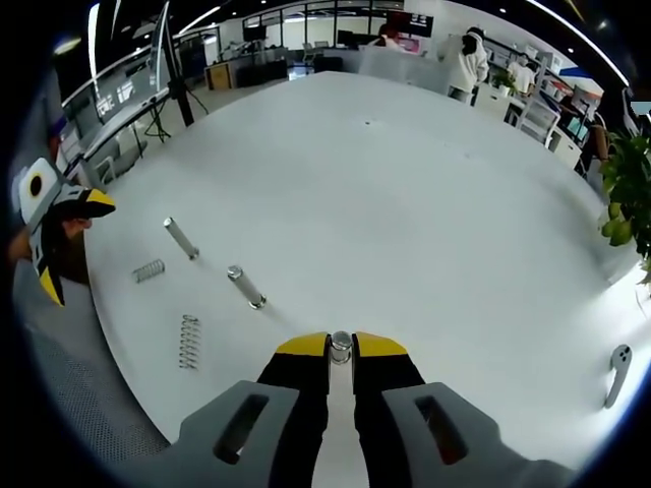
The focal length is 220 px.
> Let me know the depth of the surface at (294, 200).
25.4 centimeters
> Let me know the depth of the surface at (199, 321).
16.0 centimeters
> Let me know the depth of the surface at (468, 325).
16.1 centimeters
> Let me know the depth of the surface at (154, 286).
17.6 centimeters
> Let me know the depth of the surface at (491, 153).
38.1 centimeters
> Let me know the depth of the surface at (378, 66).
75.2 centimeters
